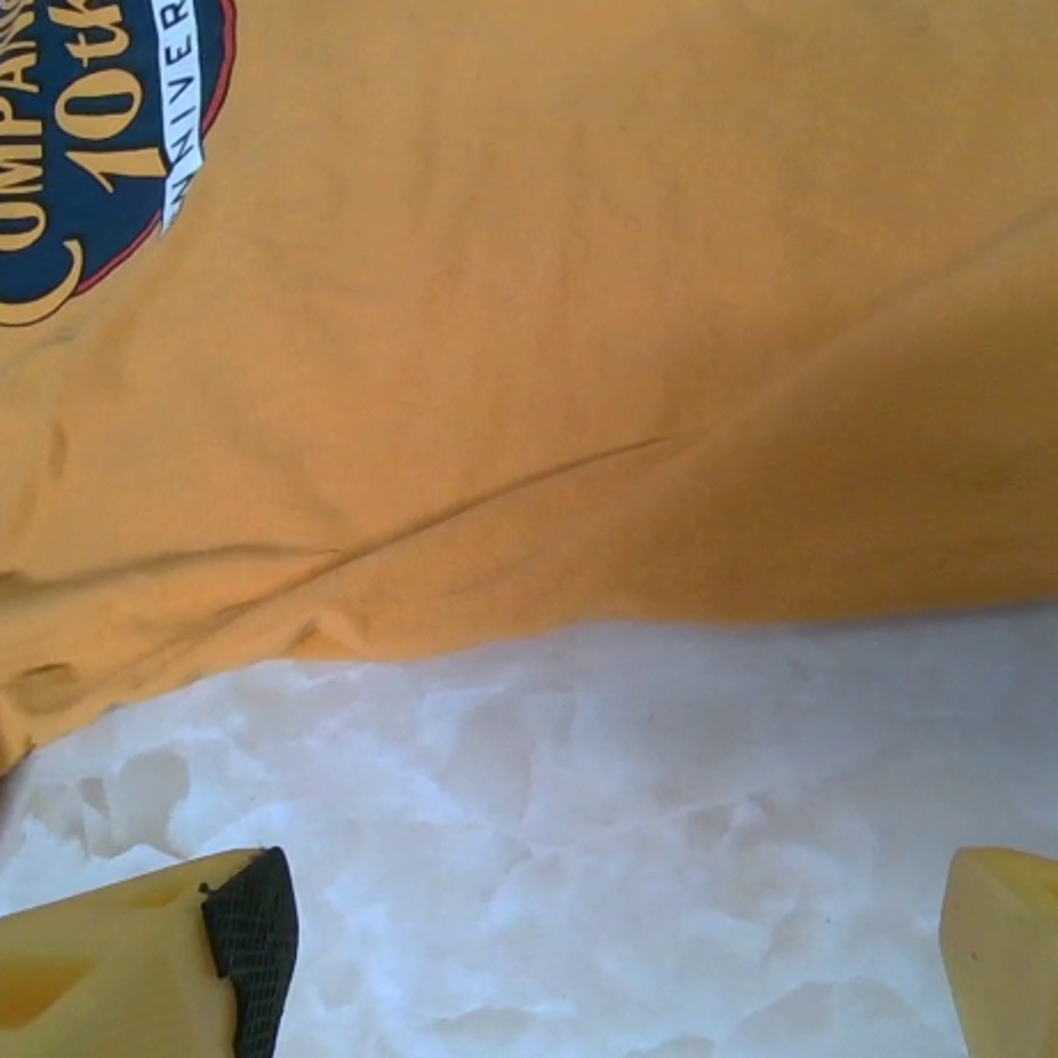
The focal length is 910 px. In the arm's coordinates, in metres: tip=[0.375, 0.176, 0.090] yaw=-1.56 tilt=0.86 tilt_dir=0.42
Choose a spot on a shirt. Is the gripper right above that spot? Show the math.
Shirt: at (681, 293)
Spot straight below the gripper: (801, 875)
Gap right in the picture ≈ -0.017 m
Gap up in the picture ≈ 0.123 m
Picture right, in the arm's axes = (cos(yaw), sin(yaw)) = (cos(-1.56), sin(-1.56)) = (0.011, -1.000)
Picture up, in the arm's axes = (-sin(yaw), cos(yaw)) = (1.000, 0.011)
Move = gap right × picture right + gap up × picture up = -0.017 × (0.011, -1.000) + 0.123 × (1.000, 0.011) = (0.123, 0.018) m
Goal = tip + move = (0.375, 0.176) + (0.123, 0.018) = (0.498, 0.194) m
Length of the move = √(0.123² + 0.018²) = 0.124 m
Lined up (within 0.02 m)? 0.124 ≥ 0.02, so no
